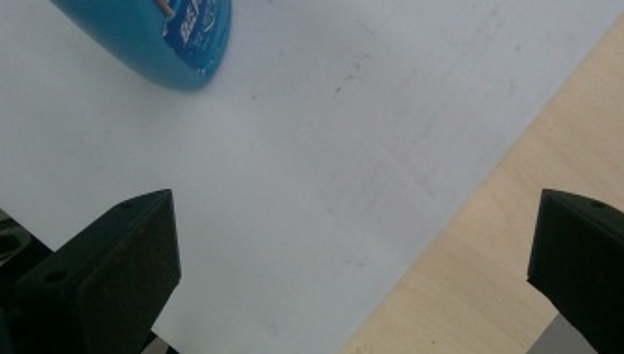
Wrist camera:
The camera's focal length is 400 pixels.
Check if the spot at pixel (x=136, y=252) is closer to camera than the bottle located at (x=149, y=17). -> yes
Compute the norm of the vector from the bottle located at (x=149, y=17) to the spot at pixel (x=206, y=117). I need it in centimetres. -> 11.0 cm
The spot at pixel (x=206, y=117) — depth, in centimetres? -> 27.3 cm
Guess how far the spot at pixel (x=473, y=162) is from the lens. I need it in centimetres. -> 27.9 cm
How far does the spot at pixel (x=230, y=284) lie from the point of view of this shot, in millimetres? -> 275 mm
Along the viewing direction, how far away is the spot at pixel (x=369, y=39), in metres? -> 0.276 m
